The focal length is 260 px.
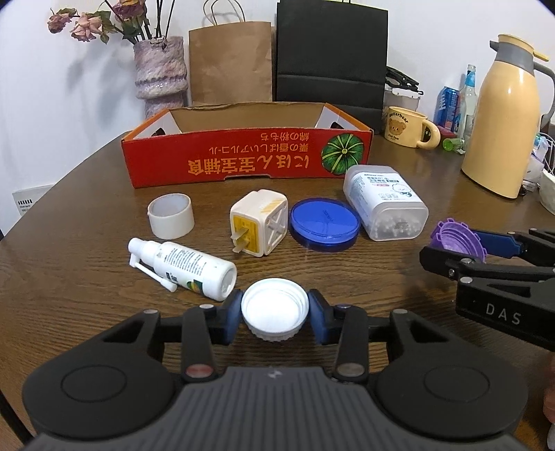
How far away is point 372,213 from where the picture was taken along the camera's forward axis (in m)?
0.22

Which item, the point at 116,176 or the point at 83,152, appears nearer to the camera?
the point at 116,176

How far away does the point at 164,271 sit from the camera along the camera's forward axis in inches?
6.89

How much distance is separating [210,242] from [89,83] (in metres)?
0.75

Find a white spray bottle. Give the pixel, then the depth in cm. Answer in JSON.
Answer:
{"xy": [184, 265], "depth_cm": 16.8}

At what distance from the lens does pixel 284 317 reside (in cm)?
13.9

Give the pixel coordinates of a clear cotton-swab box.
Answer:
(385,206)

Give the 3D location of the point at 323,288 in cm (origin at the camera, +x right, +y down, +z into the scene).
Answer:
(3.6, 4.3, 19.0)

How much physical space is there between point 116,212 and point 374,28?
0.62m

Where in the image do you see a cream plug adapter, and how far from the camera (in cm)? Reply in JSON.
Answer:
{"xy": [259, 227], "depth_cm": 19.5}

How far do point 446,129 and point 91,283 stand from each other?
2.790ft

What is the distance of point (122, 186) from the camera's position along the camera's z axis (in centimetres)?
32.4

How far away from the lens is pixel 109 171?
0.38m

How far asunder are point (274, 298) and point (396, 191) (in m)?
0.16

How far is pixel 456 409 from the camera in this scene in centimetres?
3.6

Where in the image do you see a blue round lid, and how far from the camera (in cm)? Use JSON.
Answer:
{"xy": [324, 224], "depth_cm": 23.0}

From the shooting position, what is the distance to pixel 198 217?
26.3 centimetres

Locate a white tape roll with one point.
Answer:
[171,215]

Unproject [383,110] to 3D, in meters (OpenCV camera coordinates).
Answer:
(0.263, -0.297, 0.548)

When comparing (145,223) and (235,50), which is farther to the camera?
(235,50)

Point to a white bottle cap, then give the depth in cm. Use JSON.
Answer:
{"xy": [274, 311], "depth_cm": 14.2}

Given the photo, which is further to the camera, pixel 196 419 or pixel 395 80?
pixel 395 80

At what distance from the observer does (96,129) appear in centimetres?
62.8
